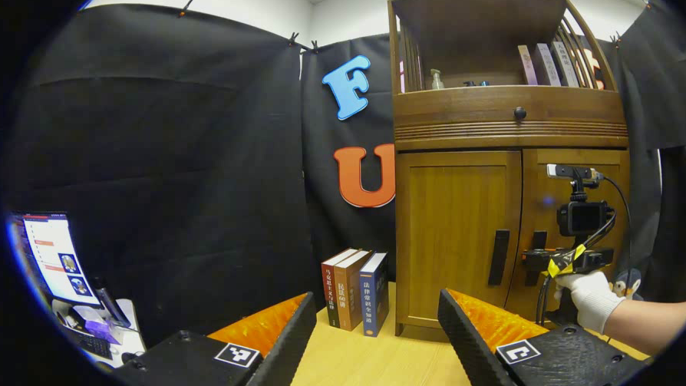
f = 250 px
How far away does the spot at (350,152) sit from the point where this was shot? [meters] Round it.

1.03

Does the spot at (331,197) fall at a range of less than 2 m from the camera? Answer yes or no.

Yes

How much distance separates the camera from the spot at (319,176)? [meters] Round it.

1.08

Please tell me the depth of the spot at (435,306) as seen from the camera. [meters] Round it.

0.50

